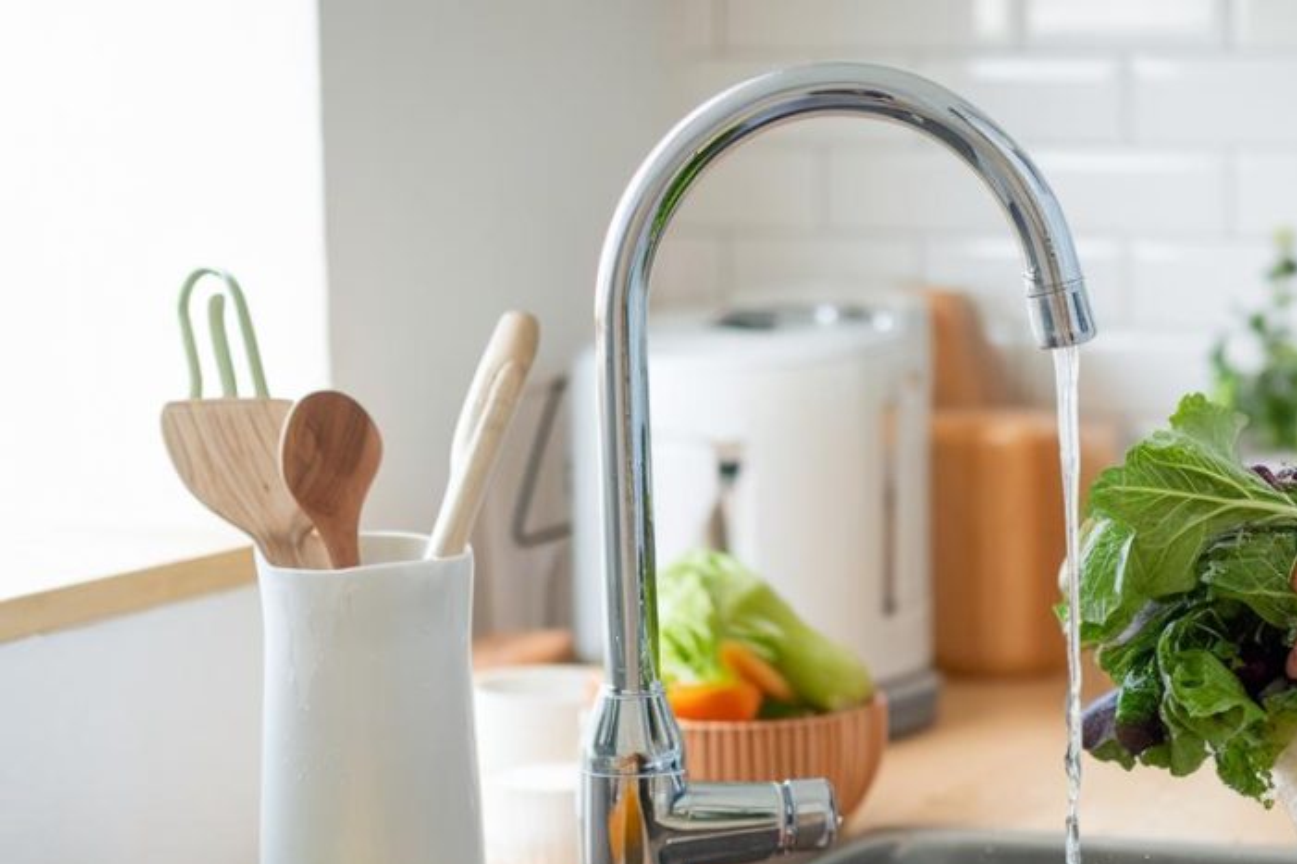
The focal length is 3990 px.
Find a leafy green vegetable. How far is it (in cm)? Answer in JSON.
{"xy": [1218, 604], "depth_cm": 166.5}
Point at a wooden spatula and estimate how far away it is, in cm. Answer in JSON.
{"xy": [235, 441], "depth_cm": 176.0}
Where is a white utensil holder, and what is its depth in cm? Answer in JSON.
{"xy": [370, 729], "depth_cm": 170.4}
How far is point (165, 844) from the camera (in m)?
1.996
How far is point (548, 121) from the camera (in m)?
2.478
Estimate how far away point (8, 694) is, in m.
1.879
